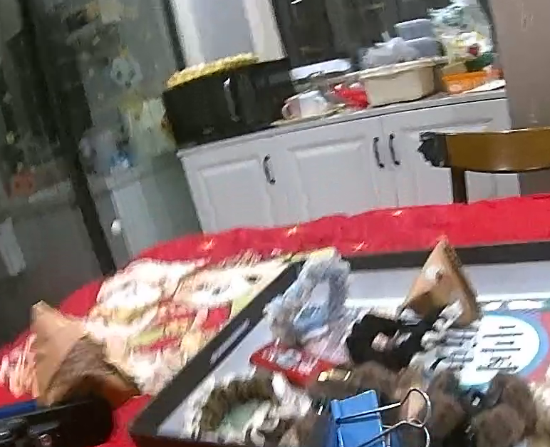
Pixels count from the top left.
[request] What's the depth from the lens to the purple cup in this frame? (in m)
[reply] Not in view
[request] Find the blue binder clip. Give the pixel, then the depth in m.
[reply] x=361, y=430, 0.13 m
